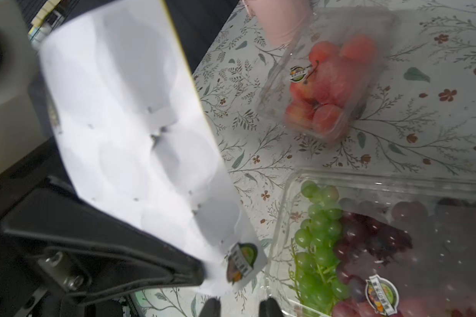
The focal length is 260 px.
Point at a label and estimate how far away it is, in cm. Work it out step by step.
Pixel: (381, 291)
Endpoints: (371, 304), (394, 286)
Size in pixels = √((394 − 371)² + (304 − 286)²) = 29 px
Real size ≈ 2.0 cm
Depth = focal length × real size / size in pixels = 260 × 2.0 / 29 = 17.9 cm
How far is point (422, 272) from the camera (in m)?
0.201
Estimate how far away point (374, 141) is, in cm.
32.3
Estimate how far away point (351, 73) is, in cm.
30.6
